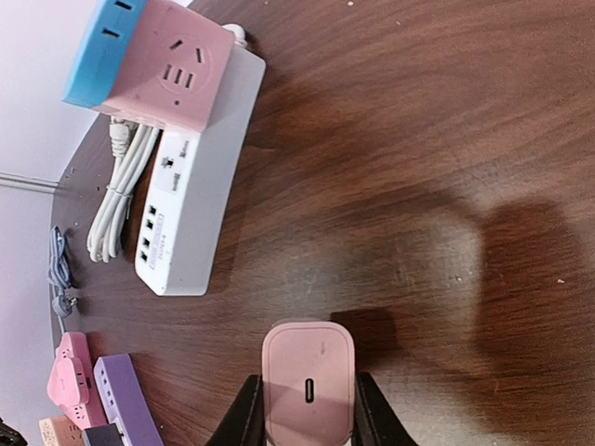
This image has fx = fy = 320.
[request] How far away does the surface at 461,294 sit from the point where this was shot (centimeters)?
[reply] 10.3 centimeters
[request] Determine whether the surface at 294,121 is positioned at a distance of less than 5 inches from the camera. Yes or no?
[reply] no
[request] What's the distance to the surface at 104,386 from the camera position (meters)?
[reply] 0.233 meters
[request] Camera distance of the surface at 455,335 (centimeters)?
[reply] 10.2 centimeters
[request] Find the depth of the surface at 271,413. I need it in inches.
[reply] 3.3 inches
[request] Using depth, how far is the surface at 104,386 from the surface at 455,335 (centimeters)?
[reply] 30.3 centimeters
